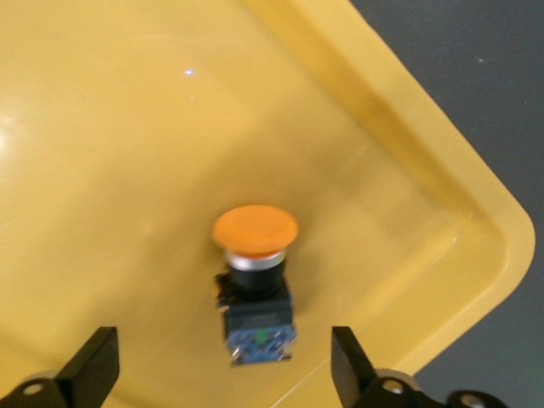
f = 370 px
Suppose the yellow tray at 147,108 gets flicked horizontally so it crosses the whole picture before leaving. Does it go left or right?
right
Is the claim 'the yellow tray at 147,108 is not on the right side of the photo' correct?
yes
